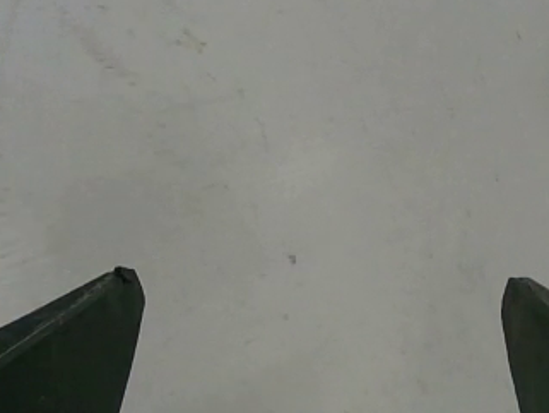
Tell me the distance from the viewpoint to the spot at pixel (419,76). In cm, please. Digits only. 42.7
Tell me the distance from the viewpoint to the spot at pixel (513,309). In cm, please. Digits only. 13.7
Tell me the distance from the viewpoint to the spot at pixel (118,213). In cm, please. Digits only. 32.6
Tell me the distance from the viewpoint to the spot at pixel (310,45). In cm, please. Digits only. 39.4
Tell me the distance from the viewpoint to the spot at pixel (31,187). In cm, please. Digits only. 31.1
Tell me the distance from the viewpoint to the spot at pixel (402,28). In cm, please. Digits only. 42.8
